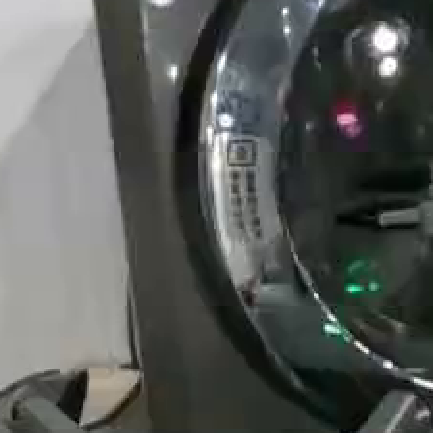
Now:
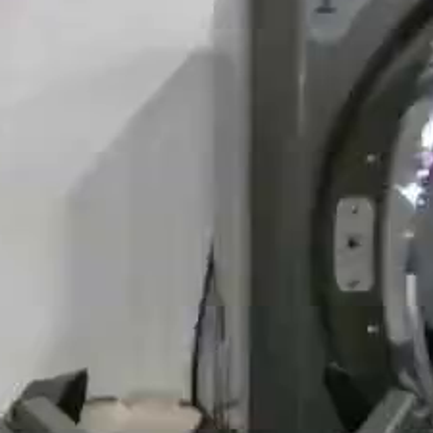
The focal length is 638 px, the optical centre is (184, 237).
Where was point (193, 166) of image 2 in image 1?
[103, 137]
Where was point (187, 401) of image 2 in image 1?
[128, 363]
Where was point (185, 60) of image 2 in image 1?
[81, 33]
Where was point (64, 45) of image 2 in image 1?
out of view
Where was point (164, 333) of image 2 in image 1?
[97, 304]
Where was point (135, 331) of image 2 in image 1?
[68, 306]
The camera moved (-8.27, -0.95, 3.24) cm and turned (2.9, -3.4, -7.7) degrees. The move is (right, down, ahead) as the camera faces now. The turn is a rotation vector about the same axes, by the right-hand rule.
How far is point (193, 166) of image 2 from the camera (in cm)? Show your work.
Same point in image 1: (103, 137)
Lens distortion: small
With the camera's turn undone = (103, 137) rotated by (-2.9, 3.4, 7.7) degrees = (153, 163)
Disparity in x = 153 - 193 = -40 px
Pixels from centre = 153 - 184 = -31 px
Depth = (focal length × move right - pixels from centre × move ahead) / disparity = (638 × (-8.27) - (-31) × 3.24) / (-40) = (-5276.26 - (-100.44)) / (-40) = -5175.82 / (-40) = 129.4 cm
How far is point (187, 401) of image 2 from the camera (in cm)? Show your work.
Same point in image 1: (128, 363)
Lens distortion: small
With the camera's turn undone = (128, 363) rotated by (-2.9, 3.4, 7.7) degrees = (147, 390)
Disparity in x = 147 - 187 = -40 px
Pixels from centre = 147 - 184 = -37 px
Depth = (focal length × move right - pixels from centre × move ahead) / disparity = (638 × (-8.27) - (-37) × 3.24) / (-40) = (-5276.26 - (-119.88)) / (-40) = -5156.38 / (-40) = 128.9 cm
